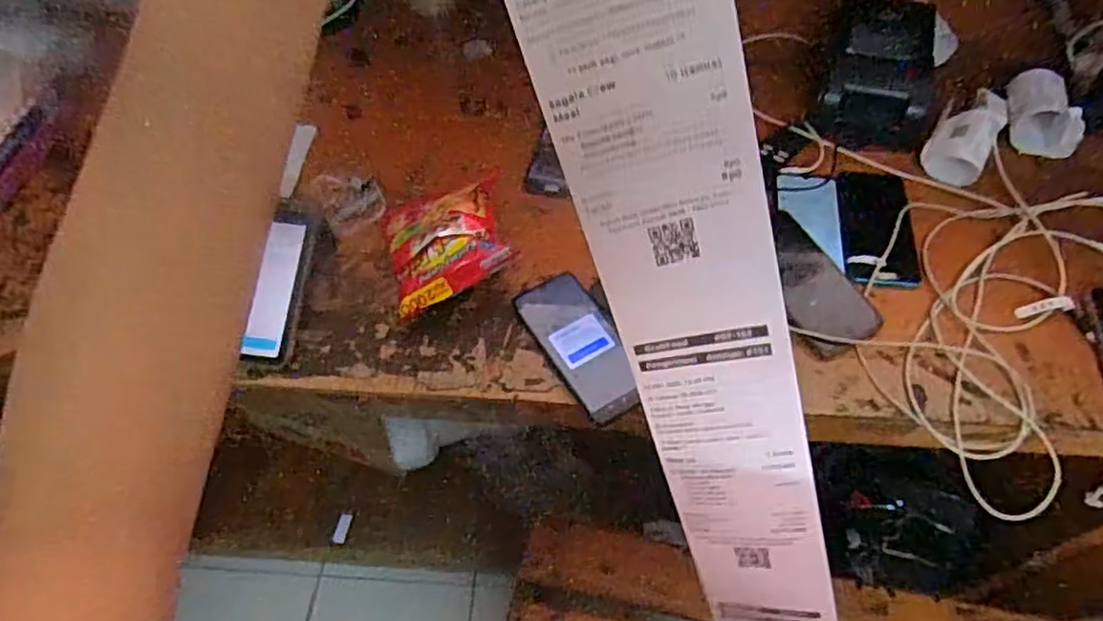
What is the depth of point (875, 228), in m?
0.768
